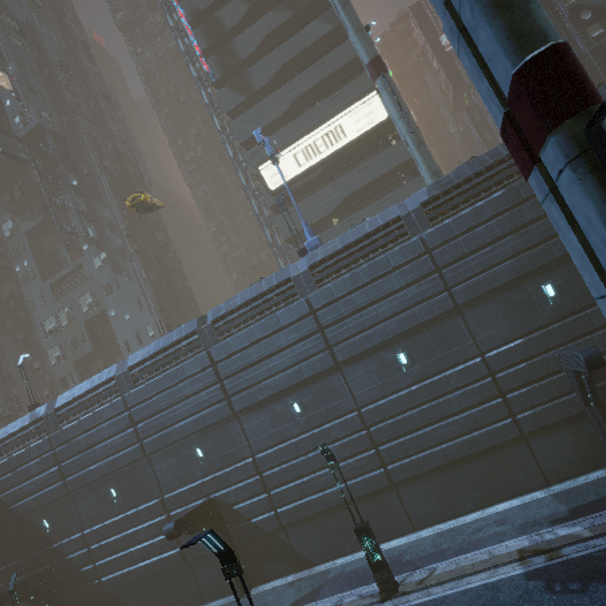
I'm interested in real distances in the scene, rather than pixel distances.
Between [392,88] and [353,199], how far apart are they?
11234 mm

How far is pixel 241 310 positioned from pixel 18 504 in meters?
18.9

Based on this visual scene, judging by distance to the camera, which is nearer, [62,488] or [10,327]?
[62,488]

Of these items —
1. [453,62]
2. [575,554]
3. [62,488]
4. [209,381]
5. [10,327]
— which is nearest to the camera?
[575,554]

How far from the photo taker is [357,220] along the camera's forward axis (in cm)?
3256

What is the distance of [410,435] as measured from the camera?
1875 centimetres

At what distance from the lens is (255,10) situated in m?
37.8

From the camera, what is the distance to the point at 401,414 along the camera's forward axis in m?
19.1

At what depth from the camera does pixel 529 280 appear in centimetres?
1796

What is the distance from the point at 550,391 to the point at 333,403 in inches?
366

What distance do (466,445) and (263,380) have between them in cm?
993

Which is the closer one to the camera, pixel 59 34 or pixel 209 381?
pixel 209 381

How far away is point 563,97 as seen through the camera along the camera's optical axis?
6.35 m

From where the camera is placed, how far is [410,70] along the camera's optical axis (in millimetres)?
79813

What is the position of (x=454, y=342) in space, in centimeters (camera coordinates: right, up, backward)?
(670, -183, -1869)

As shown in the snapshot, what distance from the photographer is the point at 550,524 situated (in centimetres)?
1383

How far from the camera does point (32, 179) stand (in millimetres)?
47498

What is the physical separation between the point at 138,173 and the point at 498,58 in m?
53.0

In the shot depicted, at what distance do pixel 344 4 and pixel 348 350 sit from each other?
1881 cm

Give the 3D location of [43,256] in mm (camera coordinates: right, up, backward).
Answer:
(-27812, 4703, -47923)

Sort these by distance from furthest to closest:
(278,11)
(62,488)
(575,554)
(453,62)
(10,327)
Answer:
(453,62), (10,327), (278,11), (62,488), (575,554)

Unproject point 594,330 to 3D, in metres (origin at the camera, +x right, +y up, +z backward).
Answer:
(11.77, -1.18, -16.98)

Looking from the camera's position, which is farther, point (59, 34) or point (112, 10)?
point (112, 10)
